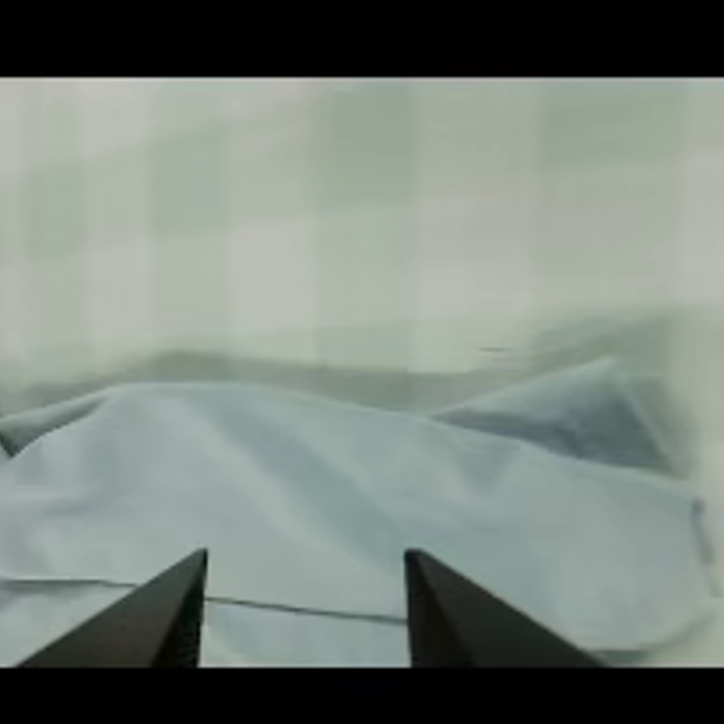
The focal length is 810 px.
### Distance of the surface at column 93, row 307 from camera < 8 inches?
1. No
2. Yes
1

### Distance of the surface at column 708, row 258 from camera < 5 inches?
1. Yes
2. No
2

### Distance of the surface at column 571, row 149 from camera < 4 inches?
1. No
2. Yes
1

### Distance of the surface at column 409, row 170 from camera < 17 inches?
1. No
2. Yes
2

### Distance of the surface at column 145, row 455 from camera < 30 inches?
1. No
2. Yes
2

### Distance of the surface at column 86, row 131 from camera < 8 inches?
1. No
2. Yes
1

